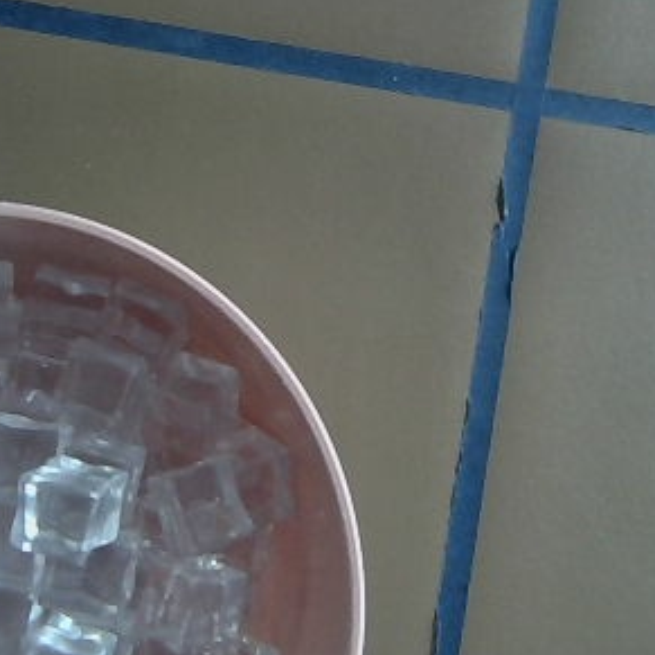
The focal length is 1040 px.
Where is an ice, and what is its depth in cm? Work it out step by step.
Pixel: (70, 498)
Edge pixels: (20, 497), (120, 516)
Size in pixels = √((120 - 20)² + (516 - 497)²) = 102 px
Real size ≈ 3.0 cm
Depth = focal length × real size / size in pixels = 1040 × 3.0 / 102 = 30.6 cm
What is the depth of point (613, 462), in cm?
36.4
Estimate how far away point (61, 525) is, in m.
0.306
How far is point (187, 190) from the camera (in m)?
0.366
